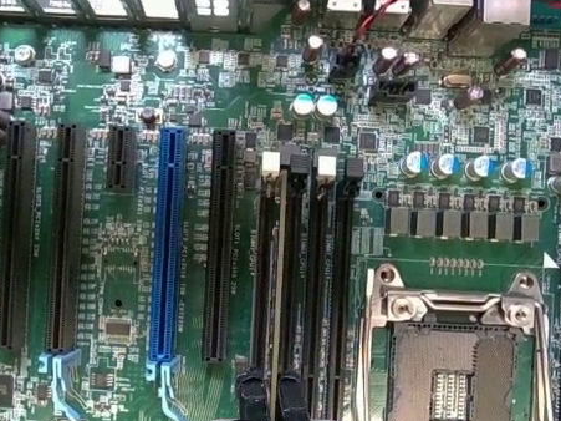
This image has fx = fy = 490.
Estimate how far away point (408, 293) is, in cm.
19.3
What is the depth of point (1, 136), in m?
0.191
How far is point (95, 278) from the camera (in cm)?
19.8
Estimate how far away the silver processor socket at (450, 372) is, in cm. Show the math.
Real size ≈ 7.5 cm
Edge pixels: (358, 367), (548, 378)
Size in pixels = √((548 − 358)² + (378 − 367)²) = 190 px
Distance from the camera = focal length × real size / size in pixels = 490 × 7.5 / 190 = 19.3 cm
